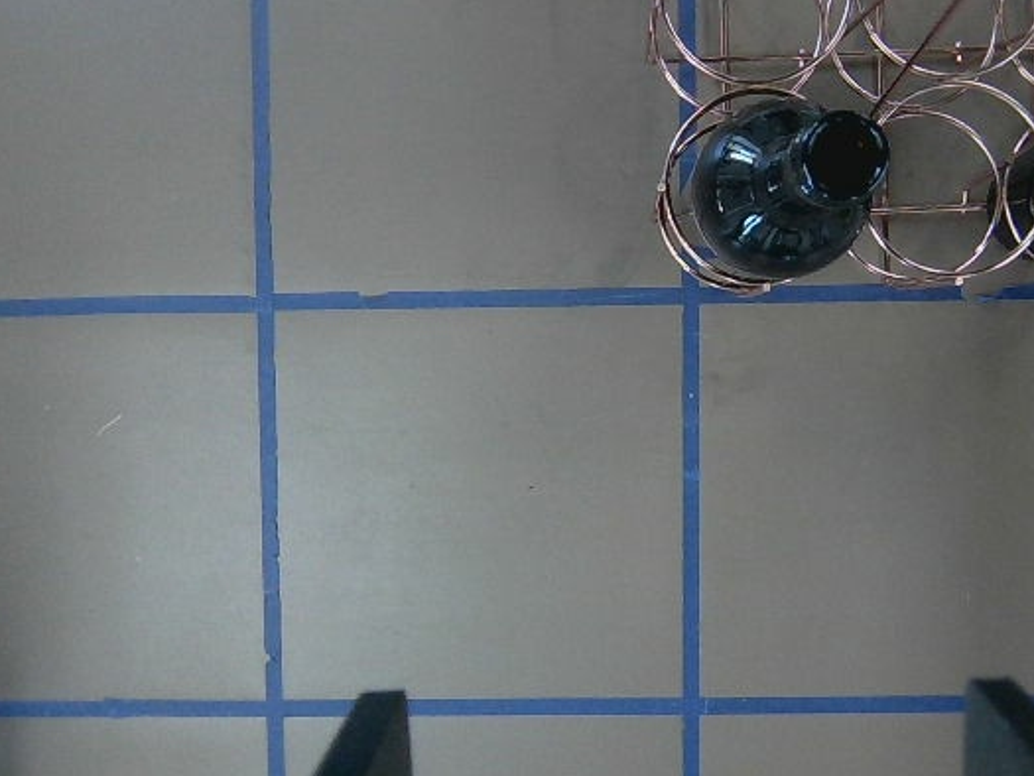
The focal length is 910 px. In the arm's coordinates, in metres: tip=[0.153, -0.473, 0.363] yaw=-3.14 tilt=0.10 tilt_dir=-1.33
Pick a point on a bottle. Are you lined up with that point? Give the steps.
Bottle: at (790, 172)
Where the gripper would land: (652, 475)
Gap right in the picture ≈ 0.041 m
Gap up in the picture ≈ 0.119 m
Picture right, in the arm's axes = (cos(yaw), sin(yaw)) = (cos(-3.14), sin(-3.14)) = (-1.000, -0.002)
Picture up, in the arm's axes = (-sin(yaw), cos(yaw)) = (0.002, -1.000)
Move = gap right × picture right + gap up × picture up = 0.041 × (-1.000, -0.002) + 0.119 × (0.002, -1.000) = (-0.041, -0.119) m
Goal = tip + move = (0.153, -0.473) + (-0.041, -0.119) = (0.112, -0.592) m
Distance to move = √((-0.041)² + (-0.119)²) = 0.126 m
Lined up (within 0.02 m)? 0.126 ≥ 0.02, so no
